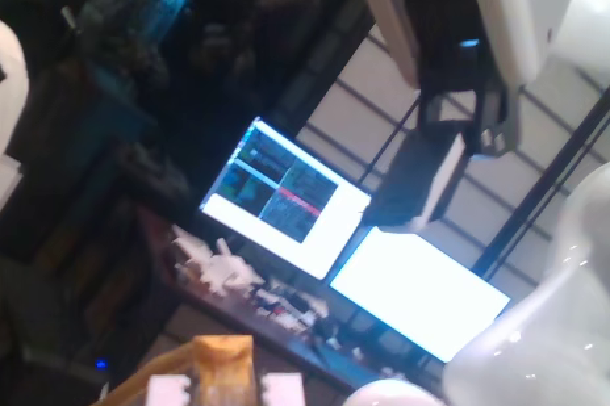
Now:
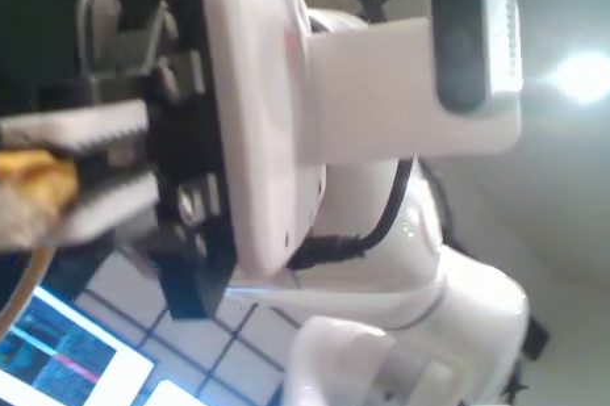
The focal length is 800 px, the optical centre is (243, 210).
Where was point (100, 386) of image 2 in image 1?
[321, 219]
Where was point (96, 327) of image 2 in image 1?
[317, 162]
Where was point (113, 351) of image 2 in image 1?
[334, 186]
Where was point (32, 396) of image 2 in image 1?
[258, 226]
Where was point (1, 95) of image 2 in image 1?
out of view
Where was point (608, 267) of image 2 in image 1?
out of view
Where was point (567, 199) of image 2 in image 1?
out of view
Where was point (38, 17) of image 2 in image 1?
out of view
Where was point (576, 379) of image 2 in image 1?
out of view
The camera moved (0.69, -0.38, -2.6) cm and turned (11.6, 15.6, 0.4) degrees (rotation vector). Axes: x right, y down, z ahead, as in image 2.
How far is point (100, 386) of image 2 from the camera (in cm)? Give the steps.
Same point in image 1: (321, 219)
Lens distortion: small
Without the rotation = (321, 219) rotated by (-11.6, -15.6, -0.4) degrees = (101, 386)
Parallax in x = 101 − 100 = 1 px, too small to triangulate
Depth ≈ 234.6 cm
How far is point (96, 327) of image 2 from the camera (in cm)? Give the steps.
Same point in image 1: (317, 162)
Lens distortion: small
Without the rotation = (317, 162) rotated by (-11.6, -15.6, -0.4) degrees = (97, 326)
Parallax in x = 97 − 96 = 1 px, too small to triangulate
Depth ≈ 234.0 cm
